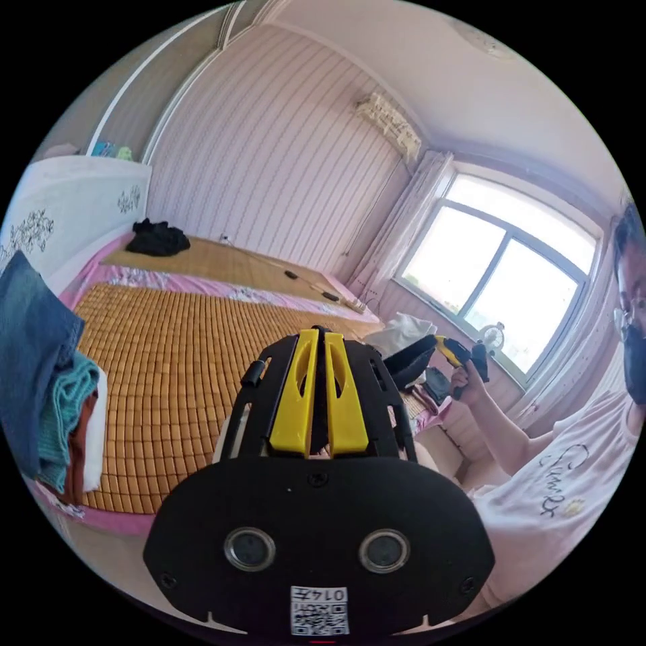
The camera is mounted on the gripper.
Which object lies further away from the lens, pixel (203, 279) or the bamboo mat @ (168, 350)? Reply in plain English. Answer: Pixel (203, 279) is deeper.
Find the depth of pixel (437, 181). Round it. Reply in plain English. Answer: Depth: 2.0 m.
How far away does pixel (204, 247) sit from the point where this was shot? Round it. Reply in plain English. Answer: 1.5 m or so.
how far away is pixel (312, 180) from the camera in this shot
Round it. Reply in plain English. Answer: It's roughly 1.9 m from the lens.
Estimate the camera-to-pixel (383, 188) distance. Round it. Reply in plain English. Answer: About 2.3 m from the camera.
